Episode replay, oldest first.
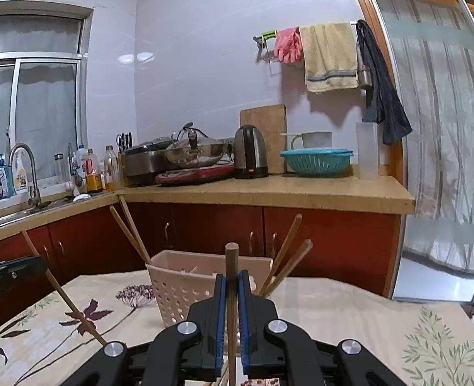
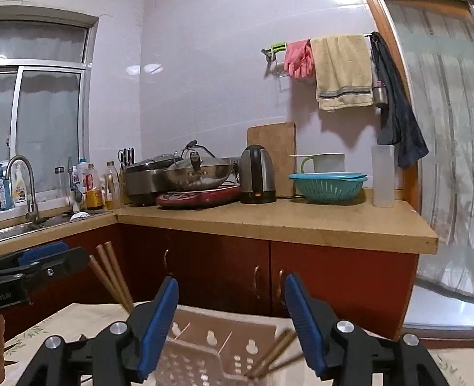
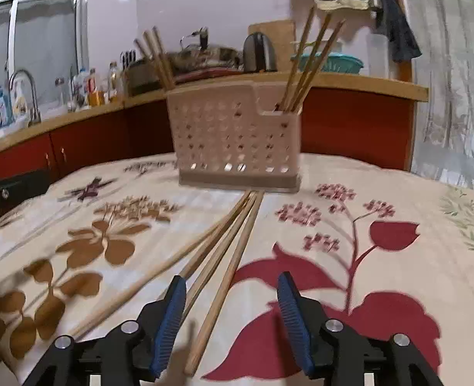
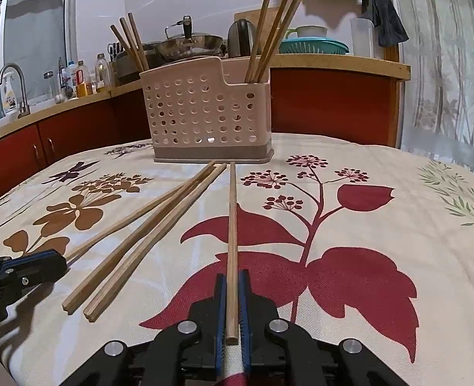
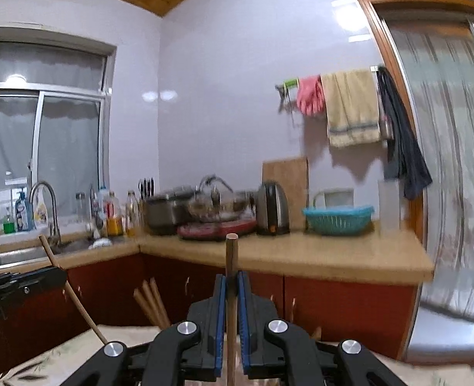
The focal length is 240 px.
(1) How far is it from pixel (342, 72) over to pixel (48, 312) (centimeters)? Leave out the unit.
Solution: 162.6
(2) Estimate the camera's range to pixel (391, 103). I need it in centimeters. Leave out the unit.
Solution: 82.1
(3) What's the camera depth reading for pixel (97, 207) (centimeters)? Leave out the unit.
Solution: 131.7
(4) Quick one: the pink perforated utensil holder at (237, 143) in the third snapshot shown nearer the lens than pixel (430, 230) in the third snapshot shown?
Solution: nope
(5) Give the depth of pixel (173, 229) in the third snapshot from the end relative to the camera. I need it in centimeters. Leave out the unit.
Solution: 24.7
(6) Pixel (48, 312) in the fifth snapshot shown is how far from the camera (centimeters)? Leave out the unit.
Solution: 61.6
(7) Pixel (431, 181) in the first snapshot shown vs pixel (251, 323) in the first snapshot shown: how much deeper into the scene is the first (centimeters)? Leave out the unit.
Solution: 87.9
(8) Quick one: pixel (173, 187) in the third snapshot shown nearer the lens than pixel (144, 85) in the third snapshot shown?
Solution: yep
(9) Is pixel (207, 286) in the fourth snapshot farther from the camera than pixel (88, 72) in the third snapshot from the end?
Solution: nope
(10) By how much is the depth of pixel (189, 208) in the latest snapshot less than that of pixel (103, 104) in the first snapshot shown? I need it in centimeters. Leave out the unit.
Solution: 40.1
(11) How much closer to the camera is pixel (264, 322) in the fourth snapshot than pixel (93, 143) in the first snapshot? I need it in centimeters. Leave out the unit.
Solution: 134.5
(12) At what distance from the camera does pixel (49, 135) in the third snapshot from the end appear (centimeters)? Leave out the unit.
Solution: 67.7
